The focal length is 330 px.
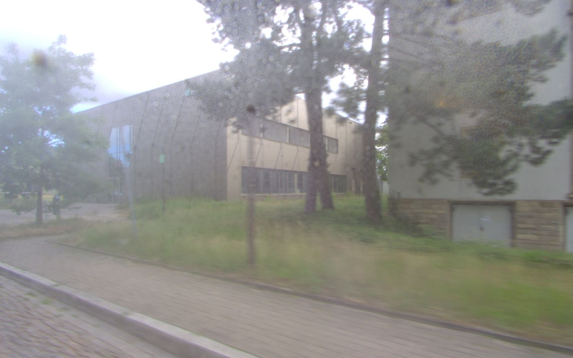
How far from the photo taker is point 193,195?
2314cm

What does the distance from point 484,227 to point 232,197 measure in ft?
52.9

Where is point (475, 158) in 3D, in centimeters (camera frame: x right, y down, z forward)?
(469, -48, 815)

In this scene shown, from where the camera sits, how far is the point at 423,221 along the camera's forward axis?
629 inches

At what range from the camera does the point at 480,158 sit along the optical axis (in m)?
8.18

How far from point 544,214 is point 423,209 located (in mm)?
4683

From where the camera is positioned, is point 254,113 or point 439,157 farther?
point 439,157

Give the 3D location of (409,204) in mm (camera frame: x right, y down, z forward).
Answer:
(6193, 1216, 16424)

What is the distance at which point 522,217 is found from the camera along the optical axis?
13750 mm

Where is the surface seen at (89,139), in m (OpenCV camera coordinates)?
(-7.81, -1.49, 13.14)

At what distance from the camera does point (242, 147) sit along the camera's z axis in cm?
2532

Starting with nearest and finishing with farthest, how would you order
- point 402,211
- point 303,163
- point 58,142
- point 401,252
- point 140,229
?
point 401,252
point 140,229
point 58,142
point 402,211
point 303,163

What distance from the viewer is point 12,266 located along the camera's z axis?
6.50m

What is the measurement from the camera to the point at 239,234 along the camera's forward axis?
340 inches

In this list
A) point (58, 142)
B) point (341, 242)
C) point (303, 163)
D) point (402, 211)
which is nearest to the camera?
point (341, 242)

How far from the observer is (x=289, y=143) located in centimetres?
3058

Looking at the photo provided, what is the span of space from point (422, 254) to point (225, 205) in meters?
16.3

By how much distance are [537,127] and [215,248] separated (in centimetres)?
921

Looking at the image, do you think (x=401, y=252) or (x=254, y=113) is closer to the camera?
(x=254, y=113)

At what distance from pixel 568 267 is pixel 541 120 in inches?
203

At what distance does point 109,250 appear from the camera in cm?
751

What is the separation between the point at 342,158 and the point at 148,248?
34415mm

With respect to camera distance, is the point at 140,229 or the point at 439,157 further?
the point at 439,157
